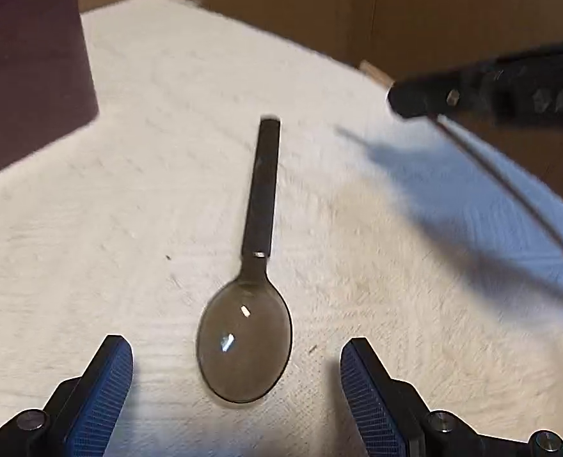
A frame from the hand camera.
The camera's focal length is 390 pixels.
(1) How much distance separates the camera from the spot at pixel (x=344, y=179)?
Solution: Its depth is about 20.1 cm.
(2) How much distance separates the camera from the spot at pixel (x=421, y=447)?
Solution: Its depth is about 7.0 cm.
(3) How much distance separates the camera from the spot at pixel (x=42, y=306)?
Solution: Its depth is about 14.0 cm.
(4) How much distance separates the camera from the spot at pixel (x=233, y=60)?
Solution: Its depth is about 28.6 cm.
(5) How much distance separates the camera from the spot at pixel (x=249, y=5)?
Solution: Its depth is about 57.2 cm.
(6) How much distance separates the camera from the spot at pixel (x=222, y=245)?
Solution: Its depth is about 16.8 cm.
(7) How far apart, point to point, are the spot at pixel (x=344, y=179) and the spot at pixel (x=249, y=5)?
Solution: 51.1 cm
